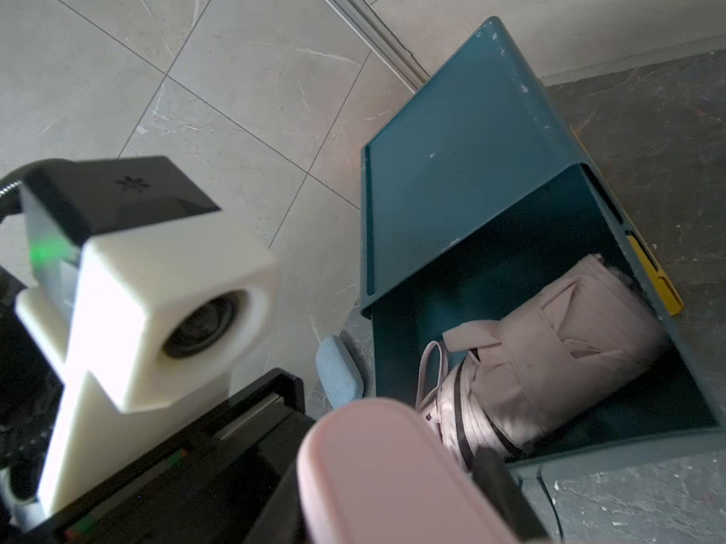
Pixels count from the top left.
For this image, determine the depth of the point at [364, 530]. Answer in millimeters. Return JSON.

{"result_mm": 67}

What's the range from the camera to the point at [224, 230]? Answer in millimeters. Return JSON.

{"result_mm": 85}

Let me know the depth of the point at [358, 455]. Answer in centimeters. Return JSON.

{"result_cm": 7.7}

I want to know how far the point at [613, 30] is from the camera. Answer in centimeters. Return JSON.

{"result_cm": 43.7}

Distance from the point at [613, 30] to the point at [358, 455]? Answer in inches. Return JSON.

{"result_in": 23.3}

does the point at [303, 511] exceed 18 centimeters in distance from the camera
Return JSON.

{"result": false}

